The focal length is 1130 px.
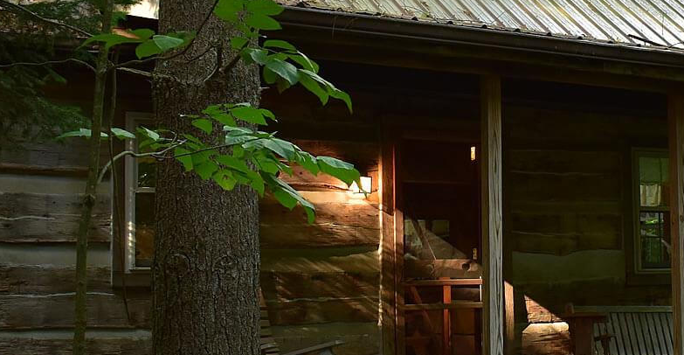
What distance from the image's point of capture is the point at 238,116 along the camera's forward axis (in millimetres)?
4027

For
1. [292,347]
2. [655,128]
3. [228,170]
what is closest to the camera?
[228,170]

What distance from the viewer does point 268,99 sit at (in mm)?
8431

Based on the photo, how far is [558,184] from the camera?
9.62m

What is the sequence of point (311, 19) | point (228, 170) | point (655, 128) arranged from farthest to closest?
point (655, 128), point (311, 19), point (228, 170)

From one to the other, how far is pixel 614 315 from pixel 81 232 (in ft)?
21.6

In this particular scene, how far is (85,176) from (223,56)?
227 centimetres

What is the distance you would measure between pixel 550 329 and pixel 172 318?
4636mm

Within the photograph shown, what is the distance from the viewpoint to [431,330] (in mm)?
9338

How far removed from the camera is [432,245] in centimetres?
983

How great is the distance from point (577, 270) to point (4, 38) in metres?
5.31

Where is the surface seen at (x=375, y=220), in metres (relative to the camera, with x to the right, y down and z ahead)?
(0.27, 0.34, 8.90)

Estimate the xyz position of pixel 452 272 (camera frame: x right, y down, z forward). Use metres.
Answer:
(0.92, 0.79, 9.42)

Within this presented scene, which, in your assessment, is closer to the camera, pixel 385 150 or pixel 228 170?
pixel 228 170

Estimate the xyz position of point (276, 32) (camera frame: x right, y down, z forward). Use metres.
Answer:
(-0.40, -0.92, 7.40)

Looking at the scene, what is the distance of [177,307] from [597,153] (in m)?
5.19

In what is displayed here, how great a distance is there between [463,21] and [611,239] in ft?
8.53

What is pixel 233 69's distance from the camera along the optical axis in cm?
577

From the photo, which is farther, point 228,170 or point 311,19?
point 311,19

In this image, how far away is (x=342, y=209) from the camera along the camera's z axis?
8.77 m

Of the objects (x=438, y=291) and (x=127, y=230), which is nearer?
(x=127, y=230)

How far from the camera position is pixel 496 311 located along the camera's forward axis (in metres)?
7.57

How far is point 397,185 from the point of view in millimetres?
8937
